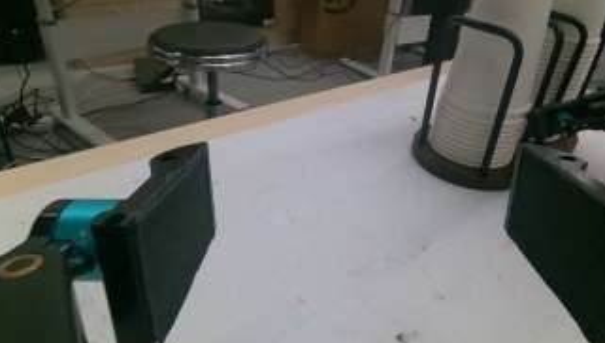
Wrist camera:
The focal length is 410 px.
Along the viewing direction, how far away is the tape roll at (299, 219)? I can't tell, because I don't see any tape roll.
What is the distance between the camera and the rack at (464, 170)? The photo places the rack at (464, 170) at a depth of 0.34 m.
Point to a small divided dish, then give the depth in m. I can't find the small divided dish in this picture.
